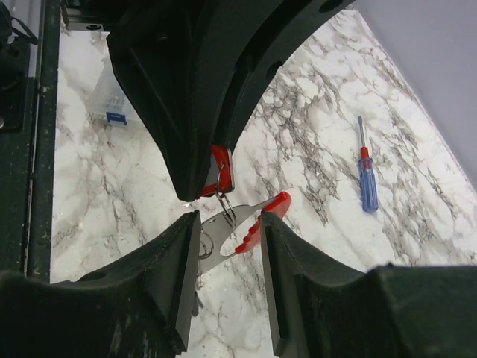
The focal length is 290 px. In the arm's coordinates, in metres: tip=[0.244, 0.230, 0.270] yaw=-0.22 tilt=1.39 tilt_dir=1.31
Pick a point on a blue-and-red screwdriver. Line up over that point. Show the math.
Blue-and-red screwdriver: pixel (367, 175)
Going straight down, the gripper lands at: (193, 294)
Error right in the picture: about 0.277 m
Error up in the picture: about 0.192 m
Picture right, in the arm's axes = (cos(yaw), sin(yaw)) = (cos(-0.22), sin(-0.22)) = (0.976, -0.218)
Picture up, in the arm's axes = (-sin(yaw), cos(yaw)) = (0.218, 0.976)
Move = error right * picture right + error up * picture up = 0.277 * (0.976, -0.218) + 0.192 * (0.218, 0.976) = (0.312, 0.127) m
Target = tip + move = (0.244, 0.230) + (0.312, 0.127) = (0.556, 0.357) m
Distance to move = sqrt(0.312^2 + 0.127^2) = 0.337 m
Lined up to begin with (within 0.02 m)? 0.337 >= 0.02, so no
